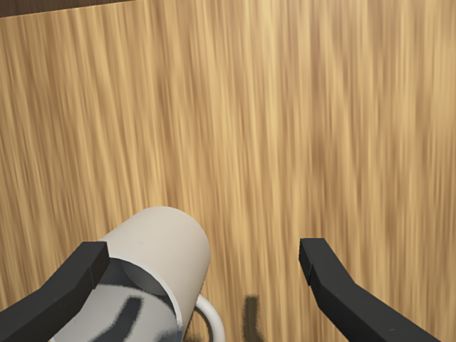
| pixel <47, 206> offset left or right of the gripper | Left: 16 cm |
| end effector lateral offset to the mug | Left: 7 cm |
| TCP delta to pixel <153, 49> | Left: 5 cm, up: 8 cm and forward: 16 cm |
| fingertip distance (pixel <226, 135>) | 14 cm |
| the mug approach-axis distance ahead of gripper | 11 cm |
| fingertips to pixel <47, 206> along approach axis | 15 cm |
